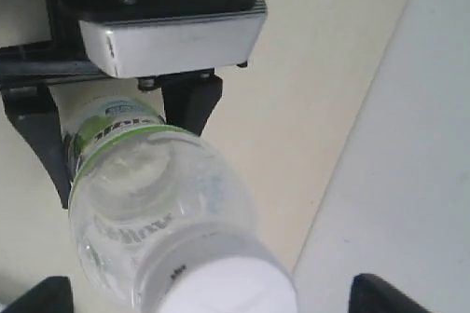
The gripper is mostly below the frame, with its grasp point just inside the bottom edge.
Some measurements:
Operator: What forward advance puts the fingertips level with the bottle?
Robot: 2.8 cm or so.
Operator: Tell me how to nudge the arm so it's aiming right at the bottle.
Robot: Jog 1.6 cm to the left and 1.6 cm up.
